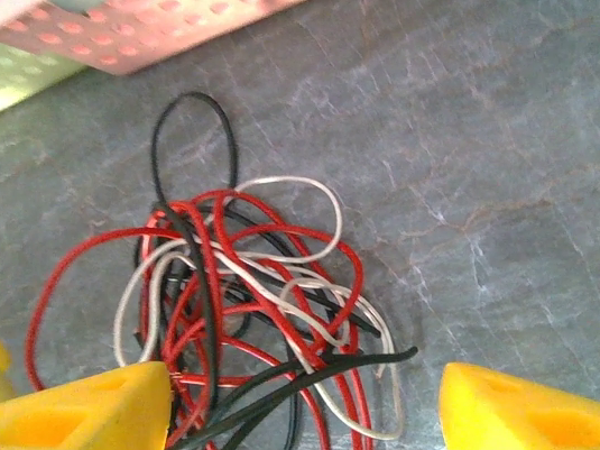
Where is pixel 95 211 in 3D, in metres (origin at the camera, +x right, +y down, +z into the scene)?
(-0.120, -0.008, 0.257)

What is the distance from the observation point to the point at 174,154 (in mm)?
232

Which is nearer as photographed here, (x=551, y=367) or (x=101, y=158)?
(x=551, y=367)

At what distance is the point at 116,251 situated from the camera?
24.9 centimetres

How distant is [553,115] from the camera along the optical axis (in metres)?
0.153

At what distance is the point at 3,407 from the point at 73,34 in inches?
6.89

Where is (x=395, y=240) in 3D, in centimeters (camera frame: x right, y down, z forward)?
(3.9, 0.6, 17.8)

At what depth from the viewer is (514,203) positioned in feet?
0.519

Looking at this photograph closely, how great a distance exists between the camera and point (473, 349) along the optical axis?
163mm

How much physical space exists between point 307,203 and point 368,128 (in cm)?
4.2

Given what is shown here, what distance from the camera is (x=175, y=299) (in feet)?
0.708

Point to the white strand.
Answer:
(314,183)

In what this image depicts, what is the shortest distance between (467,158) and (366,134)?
0.042m

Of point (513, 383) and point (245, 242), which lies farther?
point (245, 242)

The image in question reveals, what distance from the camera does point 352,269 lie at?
18.5cm

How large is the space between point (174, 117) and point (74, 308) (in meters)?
0.130

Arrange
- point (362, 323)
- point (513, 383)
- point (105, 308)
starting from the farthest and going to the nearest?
1. point (105, 308)
2. point (362, 323)
3. point (513, 383)

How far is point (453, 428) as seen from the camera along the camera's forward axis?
0.086 metres
